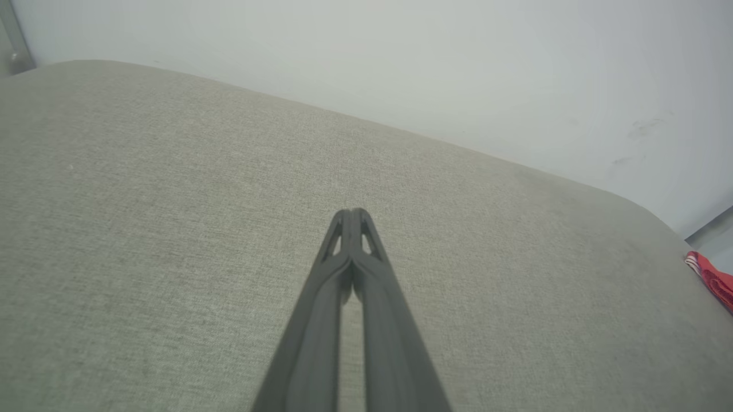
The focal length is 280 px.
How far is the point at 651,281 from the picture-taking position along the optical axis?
1.065 feet

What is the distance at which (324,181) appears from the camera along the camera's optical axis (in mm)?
284

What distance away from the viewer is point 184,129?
0.288 meters

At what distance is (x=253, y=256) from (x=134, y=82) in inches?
12.58

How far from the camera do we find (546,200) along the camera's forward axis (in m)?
0.397

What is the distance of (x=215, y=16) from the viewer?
1.698ft

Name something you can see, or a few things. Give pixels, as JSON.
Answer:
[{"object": "garment", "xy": [712, 278]}]

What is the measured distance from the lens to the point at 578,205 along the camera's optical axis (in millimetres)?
422

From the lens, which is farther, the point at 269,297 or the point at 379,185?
the point at 379,185

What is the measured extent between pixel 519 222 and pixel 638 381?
17.3cm

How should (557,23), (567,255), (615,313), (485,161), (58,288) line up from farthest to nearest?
1. (557,23)
2. (485,161)
3. (567,255)
4. (615,313)
5. (58,288)

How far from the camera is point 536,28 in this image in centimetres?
52.9

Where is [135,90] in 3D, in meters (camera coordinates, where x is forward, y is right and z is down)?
(0.331, -0.280, -0.129)

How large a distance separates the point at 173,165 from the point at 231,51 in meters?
0.420

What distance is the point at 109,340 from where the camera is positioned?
0.142 m

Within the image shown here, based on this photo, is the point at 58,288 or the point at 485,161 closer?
the point at 58,288

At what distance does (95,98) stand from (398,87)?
493 mm

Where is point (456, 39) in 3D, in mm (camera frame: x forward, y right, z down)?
(542, 178, -306)
